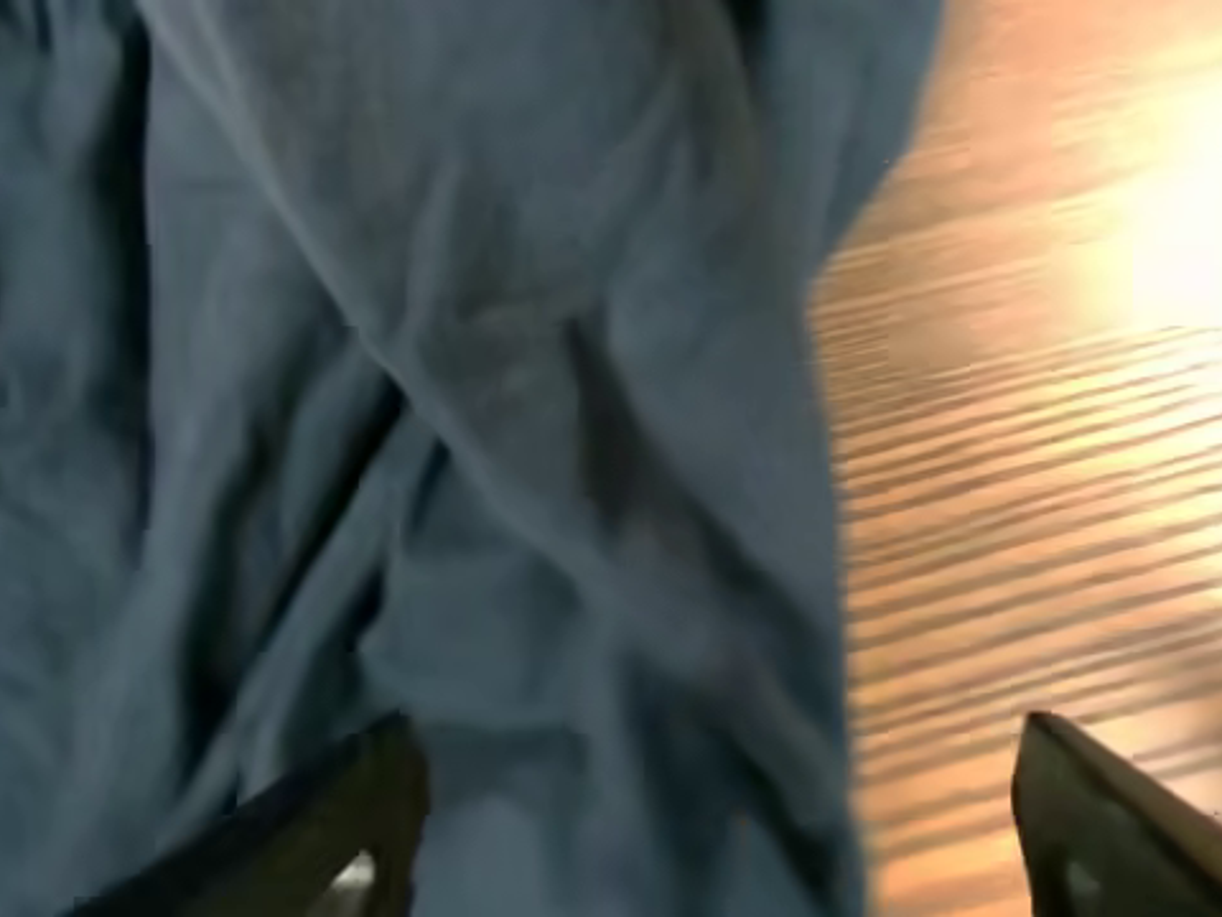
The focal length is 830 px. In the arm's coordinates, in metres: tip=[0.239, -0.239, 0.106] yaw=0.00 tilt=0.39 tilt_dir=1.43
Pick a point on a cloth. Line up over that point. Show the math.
Cloth: pixel (372, 441)
Where the gripper would land: (696, 563)
Gap right in the picture ~ -0.080 m
Gap up in the picture ~ 0.029 m
Picture right, in the arm's axes = (cos(yaw), sin(yaw)) = (cos(0.00), sin(0.00)) = (1.000, 0.000)
Picture up, in the arm's axes = (-sin(yaw), cos(yaw)) = (0.000, 1.000)
Move = gap right * picture right + gap up * picture up = -0.080 * (1.000, 0.000) + 0.029 * (0.000, 1.000) = (-0.080, 0.029) m
Target = tip + move = (0.239, -0.239) + (-0.080, 0.029) = (0.159, -0.210) m
Length of the move = sqrt((-0.080)**2 + 0.029**2) = 0.085 m
Lined up before moving (within 0.02 m)? 0.085 >= 0.02, so no
